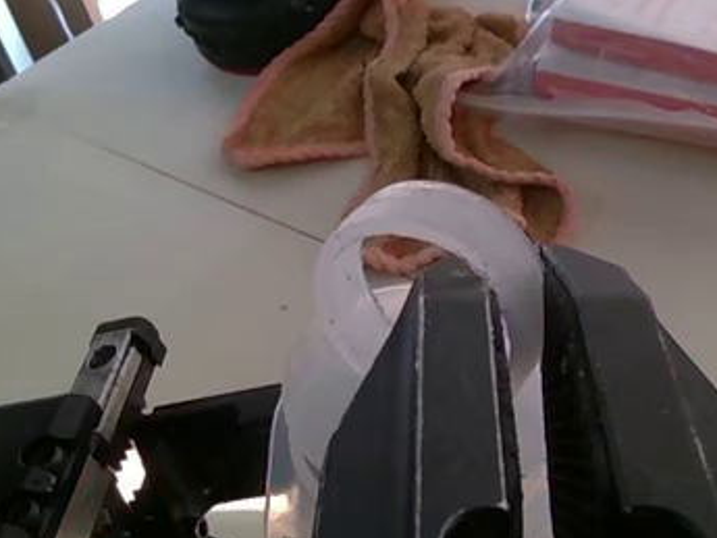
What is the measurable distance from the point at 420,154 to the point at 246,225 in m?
0.108

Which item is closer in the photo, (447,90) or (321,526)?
(321,526)

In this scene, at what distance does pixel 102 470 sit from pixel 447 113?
1.103ft

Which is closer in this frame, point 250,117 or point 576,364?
point 576,364

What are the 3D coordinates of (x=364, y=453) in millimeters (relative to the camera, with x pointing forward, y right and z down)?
(66, 1, 15)

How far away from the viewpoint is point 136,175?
0.534m

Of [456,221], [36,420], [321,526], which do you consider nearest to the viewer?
[321,526]

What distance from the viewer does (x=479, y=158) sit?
1.488ft

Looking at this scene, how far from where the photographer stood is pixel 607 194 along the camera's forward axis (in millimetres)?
460

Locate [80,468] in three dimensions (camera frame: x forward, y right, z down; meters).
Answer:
(0.134, -0.044, 0.032)

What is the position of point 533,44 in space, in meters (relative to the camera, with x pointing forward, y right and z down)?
(0.451, 0.098, -0.126)

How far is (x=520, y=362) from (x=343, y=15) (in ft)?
1.605

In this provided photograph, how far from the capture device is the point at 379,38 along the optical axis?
1.817 ft

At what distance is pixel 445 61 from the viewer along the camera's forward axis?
0.470 meters

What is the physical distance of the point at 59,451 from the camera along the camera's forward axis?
135mm

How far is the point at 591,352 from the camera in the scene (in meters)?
0.072

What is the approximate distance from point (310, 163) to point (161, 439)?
0.357 m

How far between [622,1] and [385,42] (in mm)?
168

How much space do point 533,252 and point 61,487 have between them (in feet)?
0.265

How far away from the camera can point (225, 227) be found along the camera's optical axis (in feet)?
1.580

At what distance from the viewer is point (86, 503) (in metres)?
0.133

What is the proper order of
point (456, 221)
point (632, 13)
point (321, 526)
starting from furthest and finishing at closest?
point (632, 13) > point (456, 221) > point (321, 526)

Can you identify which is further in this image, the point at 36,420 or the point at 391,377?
the point at 36,420
